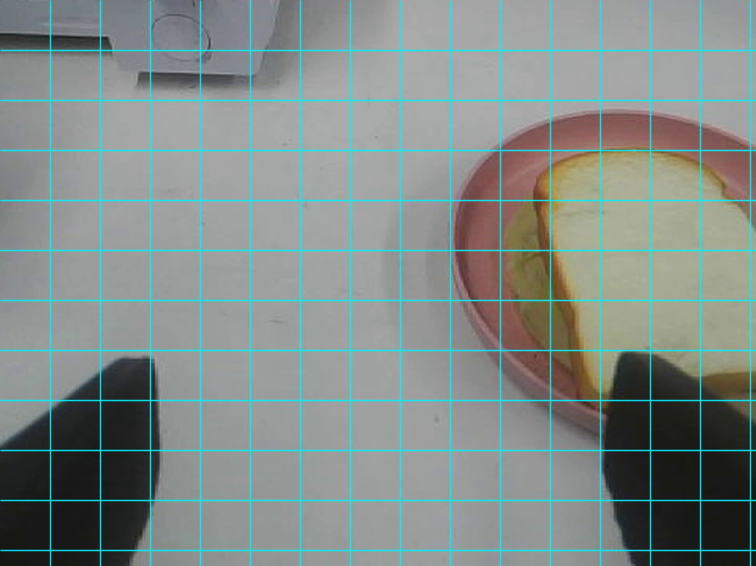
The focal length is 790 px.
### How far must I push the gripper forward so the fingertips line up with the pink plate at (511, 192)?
~32.8 centimetres

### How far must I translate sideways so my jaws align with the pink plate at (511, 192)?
right 8.2 centimetres

